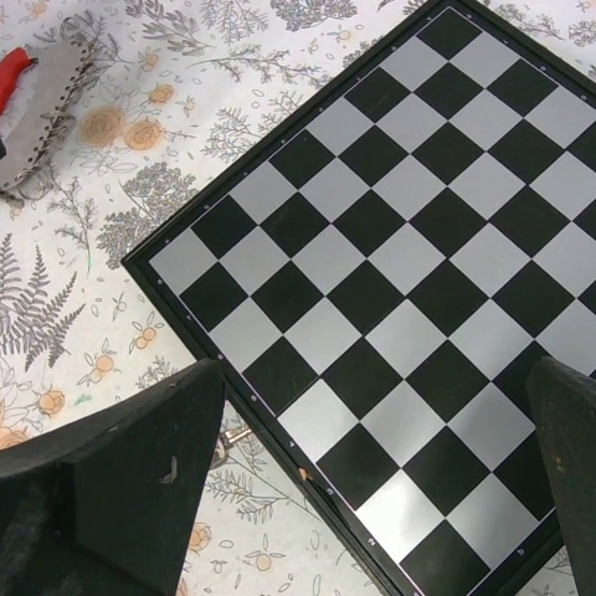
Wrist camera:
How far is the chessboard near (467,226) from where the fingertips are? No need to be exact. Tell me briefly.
The gap between the jaw tips and the chessboard near (467,226) is about 0.21 meters.
